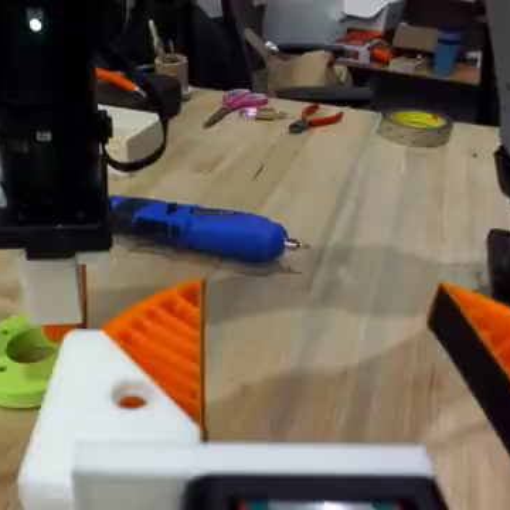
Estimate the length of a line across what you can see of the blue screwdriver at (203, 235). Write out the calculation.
Real size ≈ 4.3 cm
Opposite edges: (201, 252), (208, 208)
Size in pixels = √((208 − 201)² + (252 − 208)²) = 45 px
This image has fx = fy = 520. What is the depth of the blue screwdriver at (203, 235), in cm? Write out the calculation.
Depth = focal length × real size / size in pixels = 520 × 4.3 / 45 = 49.7 cm
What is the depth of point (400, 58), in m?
2.149
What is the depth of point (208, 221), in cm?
49.7
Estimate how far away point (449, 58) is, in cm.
205.6
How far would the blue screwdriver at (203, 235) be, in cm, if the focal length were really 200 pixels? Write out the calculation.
Depth = focal length × real size / size in pixels = 200 × 4.3 / 45 = 19.1 cm
